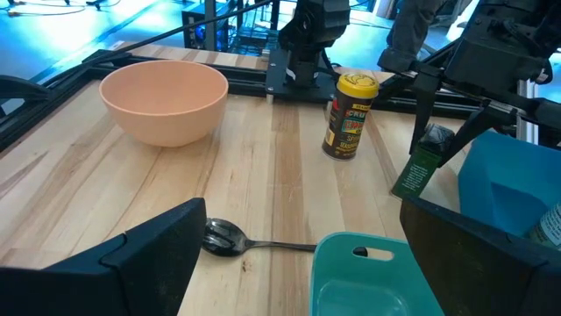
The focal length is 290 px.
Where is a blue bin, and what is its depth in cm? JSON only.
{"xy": [509, 178], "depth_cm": 38.3}
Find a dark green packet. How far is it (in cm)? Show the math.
Position in the image: (422, 166)
Edges: (404, 196), (442, 127)
Span in the image = sqrt((442 - 404)^2 + (196 - 127)^2) = 79 px
Physical span ≈ 9.1 cm
Distance from the camera = focal length * physical span / span in the image = 290 * 9.1 / 79 = 33.4 cm
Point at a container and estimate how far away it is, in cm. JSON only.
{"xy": [363, 285], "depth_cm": 24.8}
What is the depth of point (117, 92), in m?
0.35
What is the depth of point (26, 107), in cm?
37.9
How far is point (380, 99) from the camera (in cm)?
51.0
